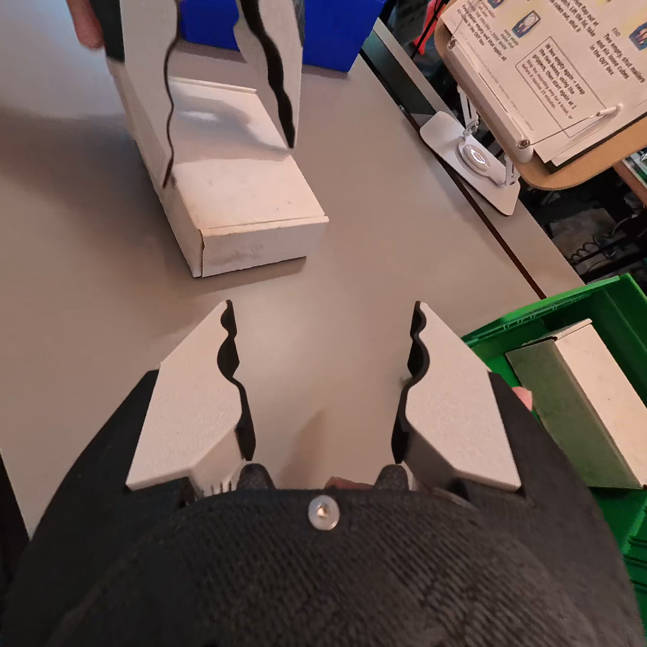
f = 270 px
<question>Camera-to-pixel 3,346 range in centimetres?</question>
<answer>Somewhere near 15.8 cm.</answer>
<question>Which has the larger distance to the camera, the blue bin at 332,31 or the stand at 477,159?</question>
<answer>Looks like the stand.</answer>
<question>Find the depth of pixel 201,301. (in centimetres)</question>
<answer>Close to 21.4 cm.</answer>
